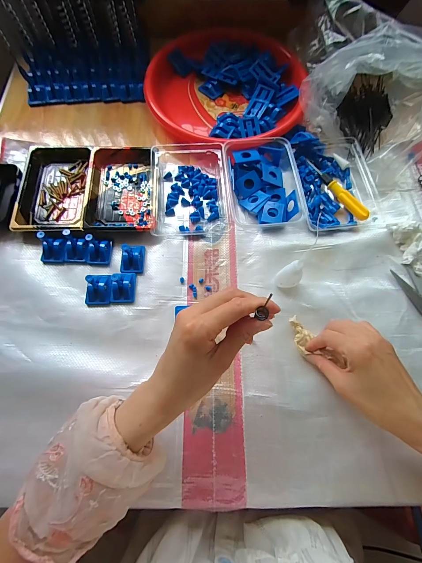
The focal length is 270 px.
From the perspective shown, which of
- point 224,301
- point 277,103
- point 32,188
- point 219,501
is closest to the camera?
point 224,301

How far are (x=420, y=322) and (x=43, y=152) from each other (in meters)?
0.66

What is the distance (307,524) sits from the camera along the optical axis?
1.019 ft

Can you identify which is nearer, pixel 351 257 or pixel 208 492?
pixel 208 492

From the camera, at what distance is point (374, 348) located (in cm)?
27.1

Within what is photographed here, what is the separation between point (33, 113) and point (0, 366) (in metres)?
0.47

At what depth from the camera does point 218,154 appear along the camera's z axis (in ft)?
1.47

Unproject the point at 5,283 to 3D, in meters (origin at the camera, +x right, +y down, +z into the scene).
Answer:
(-0.307, 0.002, 0.396)

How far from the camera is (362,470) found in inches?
12.44

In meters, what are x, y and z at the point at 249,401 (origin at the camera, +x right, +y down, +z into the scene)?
(0.049, 0.154, 0.341)

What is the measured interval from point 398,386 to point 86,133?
2.042ft

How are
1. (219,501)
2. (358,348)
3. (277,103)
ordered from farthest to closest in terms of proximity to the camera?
(277,103), (219,501), (358,348)

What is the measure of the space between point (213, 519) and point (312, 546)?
0.442 feet

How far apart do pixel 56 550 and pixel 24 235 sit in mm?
390

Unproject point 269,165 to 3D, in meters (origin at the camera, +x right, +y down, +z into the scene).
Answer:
(0.103, -0.205, 0.469)

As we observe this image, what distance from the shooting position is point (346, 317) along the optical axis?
1.249 ft

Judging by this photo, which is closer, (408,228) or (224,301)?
(224,301)

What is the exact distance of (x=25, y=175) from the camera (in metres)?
0.44

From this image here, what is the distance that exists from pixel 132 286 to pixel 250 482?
0.947 ft

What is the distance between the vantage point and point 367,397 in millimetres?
275

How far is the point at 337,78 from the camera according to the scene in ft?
1.46

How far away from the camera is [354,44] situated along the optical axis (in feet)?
1.41

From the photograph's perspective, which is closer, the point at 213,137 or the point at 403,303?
the point at 403,303
